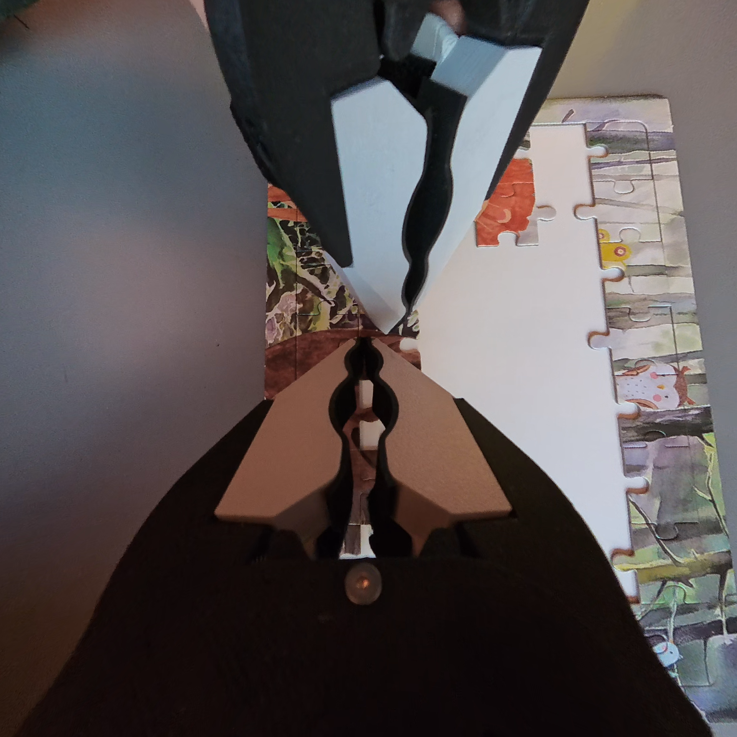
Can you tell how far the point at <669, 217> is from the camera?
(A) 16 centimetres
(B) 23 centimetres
A
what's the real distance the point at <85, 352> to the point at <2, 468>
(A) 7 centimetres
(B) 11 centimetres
A
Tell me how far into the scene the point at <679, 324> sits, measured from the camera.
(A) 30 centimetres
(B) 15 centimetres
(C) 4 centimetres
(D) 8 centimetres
B
